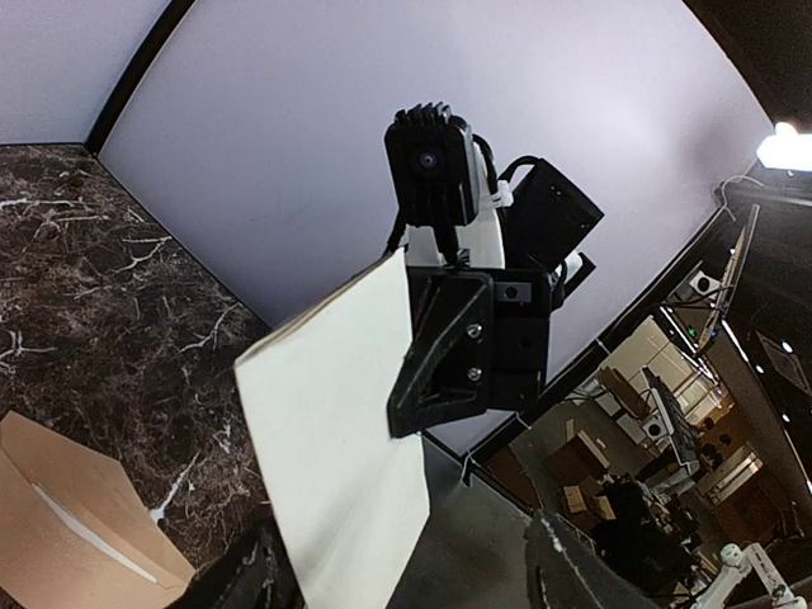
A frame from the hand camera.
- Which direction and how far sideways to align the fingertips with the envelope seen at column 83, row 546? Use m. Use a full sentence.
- The off-center distance of the envelope seen at column 83, row 546 from the gripper centerline is 0.254 m to the left.
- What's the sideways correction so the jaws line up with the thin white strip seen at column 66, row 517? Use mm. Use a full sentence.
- Laterally, the thin white strip seen at column 66, row 517 lies away from the gripper tips by 272 mm to the left.
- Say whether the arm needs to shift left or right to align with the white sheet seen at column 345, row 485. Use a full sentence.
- The white sheet seen at column 345, row 485 is positioned to the gripper's left.
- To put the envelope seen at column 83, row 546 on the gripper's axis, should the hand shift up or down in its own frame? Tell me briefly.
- Shift down.
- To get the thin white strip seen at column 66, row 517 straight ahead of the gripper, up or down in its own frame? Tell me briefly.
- Move the gripper down.
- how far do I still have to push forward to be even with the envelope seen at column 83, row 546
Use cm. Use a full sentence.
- In the pointing direction, the distance still to close between the jaws and the envelope seen at column 83, row 546 is 8.7 cm.
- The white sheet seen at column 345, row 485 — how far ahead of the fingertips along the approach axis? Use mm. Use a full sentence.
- The approach depth from the fingertips to the white sheet seen at column 345, row 485 is about 21 mm.
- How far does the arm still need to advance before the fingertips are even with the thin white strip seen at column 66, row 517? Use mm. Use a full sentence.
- Projected onto the approach axis, the distance from the fingertips to the thin white strip seen at column 66, row 517 comes to 101 mm.
